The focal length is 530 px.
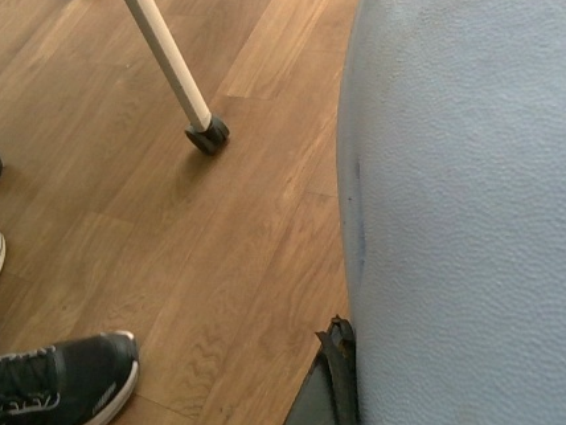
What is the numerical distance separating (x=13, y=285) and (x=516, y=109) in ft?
2.564

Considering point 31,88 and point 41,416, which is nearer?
point 41,416

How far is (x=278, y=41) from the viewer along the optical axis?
2.662ft

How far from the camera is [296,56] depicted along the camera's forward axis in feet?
2.559

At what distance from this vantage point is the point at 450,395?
6.3 cm

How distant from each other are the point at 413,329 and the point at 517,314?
1.4 centimetres

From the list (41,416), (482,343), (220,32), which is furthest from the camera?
(220,32)

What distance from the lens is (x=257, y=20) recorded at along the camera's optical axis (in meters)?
0.861

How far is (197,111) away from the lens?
693 millimetres

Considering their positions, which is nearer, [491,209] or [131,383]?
[491,209]

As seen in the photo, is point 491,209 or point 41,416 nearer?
point 491,209

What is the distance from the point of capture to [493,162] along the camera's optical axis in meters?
0.063

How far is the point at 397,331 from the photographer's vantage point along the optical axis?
0.228 ft

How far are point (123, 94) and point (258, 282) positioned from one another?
454 millimetres

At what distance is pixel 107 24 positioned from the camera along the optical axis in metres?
1.030

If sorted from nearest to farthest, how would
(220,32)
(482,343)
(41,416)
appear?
(482,343), (41,416), (220,32)

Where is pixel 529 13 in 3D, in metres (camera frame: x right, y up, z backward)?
(0.031, 0.025, -0.066)

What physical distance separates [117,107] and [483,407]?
87.8 centimetres

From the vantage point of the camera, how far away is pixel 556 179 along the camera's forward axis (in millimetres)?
59

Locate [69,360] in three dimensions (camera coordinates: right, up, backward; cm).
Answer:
(-21.6, -15.0, -54.1)

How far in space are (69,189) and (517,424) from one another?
32.20 inches

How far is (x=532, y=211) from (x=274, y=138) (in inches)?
25.85

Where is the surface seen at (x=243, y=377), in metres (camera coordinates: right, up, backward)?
(-0.040, -0.173, -0.551)
